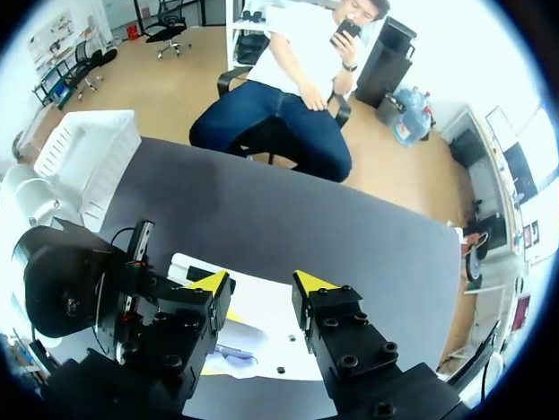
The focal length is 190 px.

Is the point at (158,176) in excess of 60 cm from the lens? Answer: no
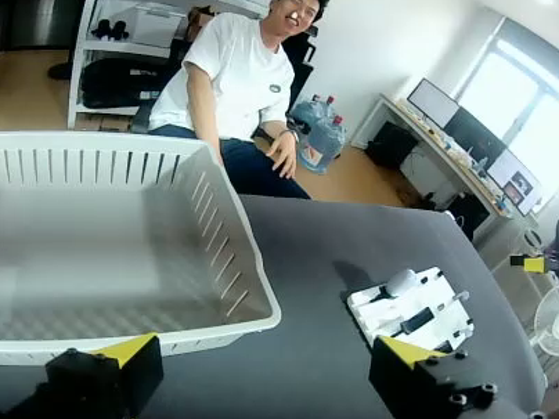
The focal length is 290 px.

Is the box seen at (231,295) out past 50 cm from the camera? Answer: no
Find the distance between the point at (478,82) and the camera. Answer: About 252.7 cm.
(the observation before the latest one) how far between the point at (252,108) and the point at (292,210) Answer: About 55.7 cm apart.
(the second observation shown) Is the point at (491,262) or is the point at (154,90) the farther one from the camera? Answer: The point at (491,262) is farther.
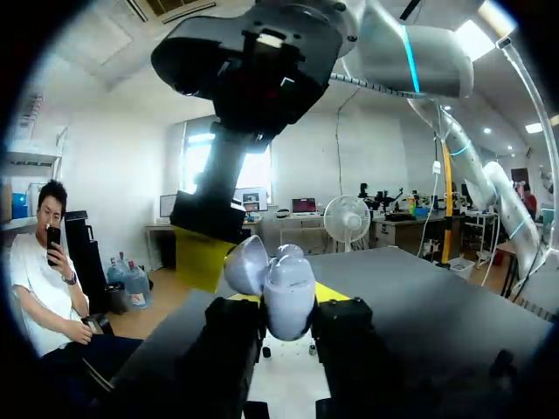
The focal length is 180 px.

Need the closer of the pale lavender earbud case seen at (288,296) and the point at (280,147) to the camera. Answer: Going with the pale lavender earbud case seen at (288,296).
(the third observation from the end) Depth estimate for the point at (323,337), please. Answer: I'd estimate 6.7 cm.
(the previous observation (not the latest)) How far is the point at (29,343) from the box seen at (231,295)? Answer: I get 18.8 cm.
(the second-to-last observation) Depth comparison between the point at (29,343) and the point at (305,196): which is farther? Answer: It would be the point at (305,196).
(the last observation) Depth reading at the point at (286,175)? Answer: 283.7 cm or so.
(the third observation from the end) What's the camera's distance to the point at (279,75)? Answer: Maybe 66.1 cm.
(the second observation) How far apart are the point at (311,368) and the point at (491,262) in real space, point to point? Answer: Estimated: 281.0 cm.
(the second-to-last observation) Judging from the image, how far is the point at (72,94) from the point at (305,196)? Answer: Estimated: 153.6 cm.
